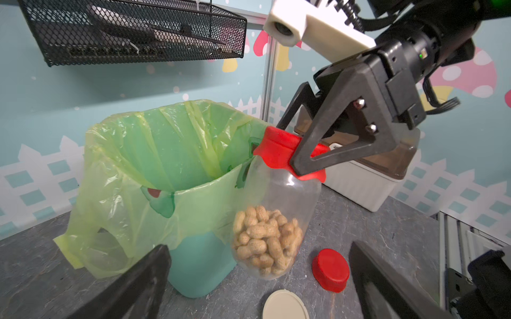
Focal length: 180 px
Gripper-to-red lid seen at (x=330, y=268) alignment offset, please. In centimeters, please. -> 14.4 to the right, 25.9 down
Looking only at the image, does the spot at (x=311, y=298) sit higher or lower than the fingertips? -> Lower
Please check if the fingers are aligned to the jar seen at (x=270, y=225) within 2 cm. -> No
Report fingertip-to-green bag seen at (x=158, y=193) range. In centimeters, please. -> 10.5
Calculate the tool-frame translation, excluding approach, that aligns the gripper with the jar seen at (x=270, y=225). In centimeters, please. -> 1.1 to the right, 3.6 down
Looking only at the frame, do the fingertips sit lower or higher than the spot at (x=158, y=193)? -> Lower
